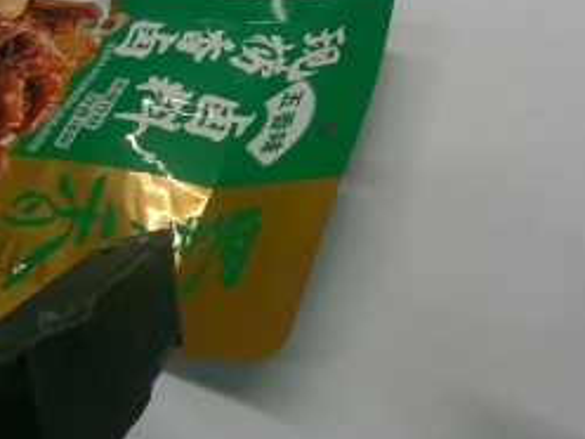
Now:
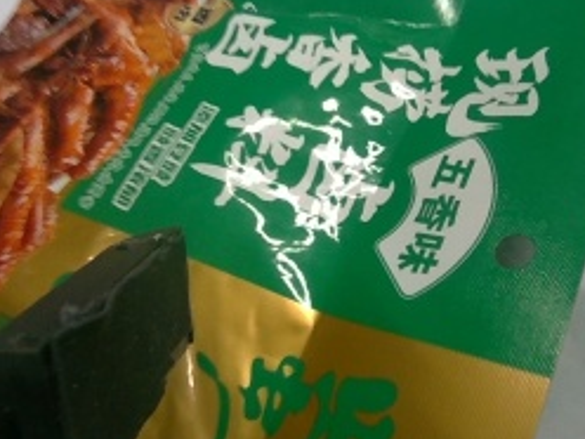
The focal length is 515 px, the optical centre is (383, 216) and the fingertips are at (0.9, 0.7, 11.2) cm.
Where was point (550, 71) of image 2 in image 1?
[346, 38]
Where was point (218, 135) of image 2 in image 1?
[130, 95]
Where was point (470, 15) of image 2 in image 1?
[298, 14]
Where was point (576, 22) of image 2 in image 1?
[359, 10]
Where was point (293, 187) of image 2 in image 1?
[188, 121]
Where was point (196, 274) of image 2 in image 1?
[125, 179]
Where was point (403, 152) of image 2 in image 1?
[260, 95]
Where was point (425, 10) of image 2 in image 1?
[269, 13]
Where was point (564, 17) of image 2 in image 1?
[352, 8]
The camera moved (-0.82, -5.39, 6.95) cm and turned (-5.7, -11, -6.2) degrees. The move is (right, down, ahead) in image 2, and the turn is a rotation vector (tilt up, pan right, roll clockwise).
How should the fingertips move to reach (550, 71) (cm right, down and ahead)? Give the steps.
In image 1: (346, 38)
Lens distortion: small
Corrected for the turn = (346, 38) rotated by (5.7, 11, 6.2) degrees = (469, -21)
Disparity in y = -21 - 71 = -92 px
Pixels from centre = -21 - 216 = -237 px
Depth = (focal length × move down - pixels from centre × move ahead) / disparity = (515 × (-5.39) - (-237) × 6.95) / (-92) = (-2775.85 - (-1647.15)) / (-92) = -1128.7 / (-92) = 12.3 cm
Right of the camera = (x - centre x) × depth / focal length = (550 - 383) × 12.3 / 515 = 4.0 cm
Down from the camera = (y - centre y) × depth / focal length = (71 - 216) × 12.3 / 515 = -3.5 cm
From the fingertips = (right, down, depth) - fingertips = (4.0, -3.5, 12.3) - (0.9, 0.7, 11.2) = (3.1, -4.2, 1.1) cm
Would the fingertips close on that exact spot? no
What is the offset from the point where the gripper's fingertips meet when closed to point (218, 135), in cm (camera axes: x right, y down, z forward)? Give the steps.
In image 1: (130, 95)
Lens distortion: small
Corrected for the turn = (130, 95) rotated by (5.7, 11, 6.2) degrees = (254, 29)
Disparity in y = 29 - 135 = -106 px
Pixels from centre = 29 - 216 = -187 px
Depth = (focal length × move down - pixels from centre × move ahead) / disparity = (515 × (-5.39) - (-187) × 6.95) / (-106) = (-2775.85 - (-1299.65)) / (-106) = -1476.2 / (-106) = 13.9 cm
Right of the camera = (x - centre x) × depth / focal length = (218 - 383) × 13.9 / 515 = -4.5 cm
Down from the camera = (y - centre y) × depth / focal length = (135 - 216) × 13.9 / 515 = -2.2 cm
From the fingertips = (right, down, depth) - fingertips = (-4.5, -2.2, 13.9) - (0.9, 0.7, 11.2) = (-5.4, -2.9, 2.7) cm
Would the fingertips close on that exact spot? no
